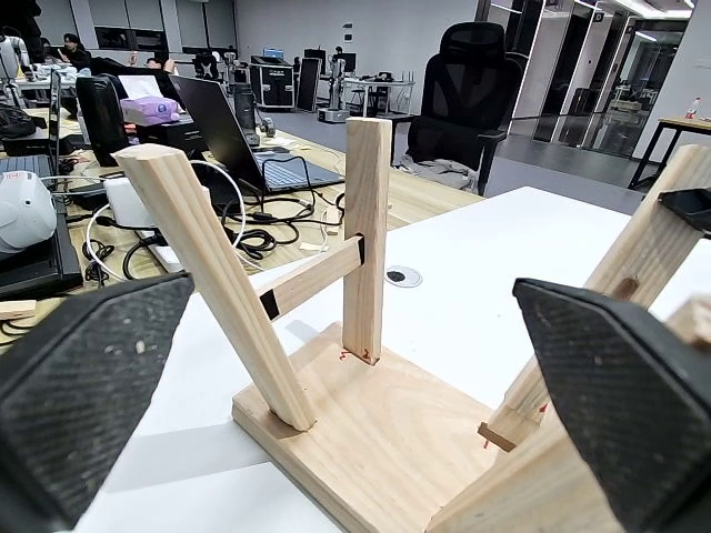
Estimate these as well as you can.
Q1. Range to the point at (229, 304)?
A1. Around 181 millimetres.

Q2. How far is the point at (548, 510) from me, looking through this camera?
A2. Around 122 millimetres.

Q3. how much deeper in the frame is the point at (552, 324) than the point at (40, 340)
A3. Around 26 millimetres.

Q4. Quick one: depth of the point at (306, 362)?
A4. Around 326 millimetres.

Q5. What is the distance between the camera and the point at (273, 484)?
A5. Around 255 millimetres.

